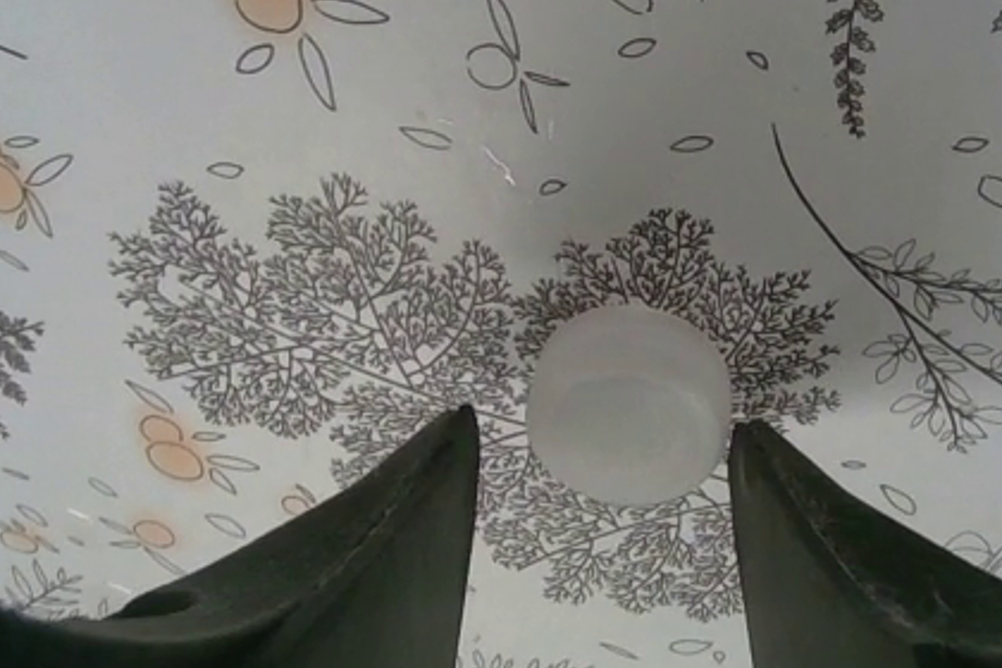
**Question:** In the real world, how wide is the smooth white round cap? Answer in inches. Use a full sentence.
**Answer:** Width-wise, the smooth white round cap comes in at 1.2 inches.

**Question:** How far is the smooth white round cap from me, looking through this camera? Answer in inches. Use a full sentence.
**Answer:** Seen from the camera, the smooth white round cap lies at a depth of 5.4 inches.

